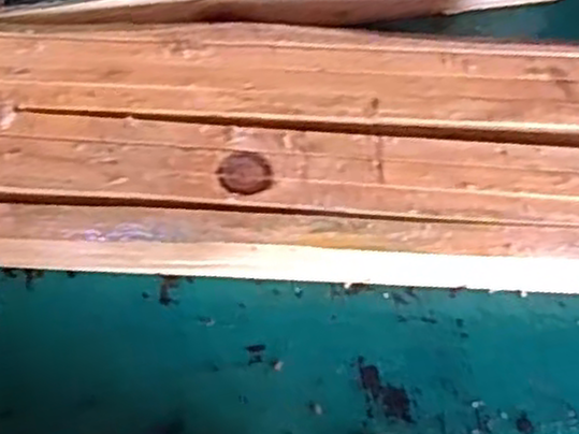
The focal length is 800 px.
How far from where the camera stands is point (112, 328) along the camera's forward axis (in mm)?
567

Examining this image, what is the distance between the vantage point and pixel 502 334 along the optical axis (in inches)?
23.52

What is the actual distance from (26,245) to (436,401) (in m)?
0.31

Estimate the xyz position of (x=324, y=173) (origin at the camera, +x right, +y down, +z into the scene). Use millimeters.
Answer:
(23, -29, 556)

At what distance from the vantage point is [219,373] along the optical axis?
0.56 meters

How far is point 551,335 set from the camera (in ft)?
1.97

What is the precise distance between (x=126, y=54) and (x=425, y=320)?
0.29 meters

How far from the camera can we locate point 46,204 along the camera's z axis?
52.7 cm

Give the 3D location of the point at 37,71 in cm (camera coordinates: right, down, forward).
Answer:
(-18.4, -10.6, 56.8)

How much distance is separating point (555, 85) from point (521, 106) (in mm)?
32

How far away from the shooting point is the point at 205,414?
1.792ft

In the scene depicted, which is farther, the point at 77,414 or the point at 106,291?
the point at 106,291

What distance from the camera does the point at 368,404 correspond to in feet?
1.86

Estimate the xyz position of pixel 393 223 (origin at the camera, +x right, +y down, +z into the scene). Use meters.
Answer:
(0.069, 0.005, 0.550)

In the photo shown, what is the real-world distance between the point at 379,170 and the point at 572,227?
134 mm

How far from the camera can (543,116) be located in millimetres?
598

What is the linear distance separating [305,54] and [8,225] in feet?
0.81

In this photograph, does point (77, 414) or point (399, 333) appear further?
point (399, 333)

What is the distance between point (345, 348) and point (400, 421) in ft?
0.21

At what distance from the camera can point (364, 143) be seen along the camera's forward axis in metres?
0.57
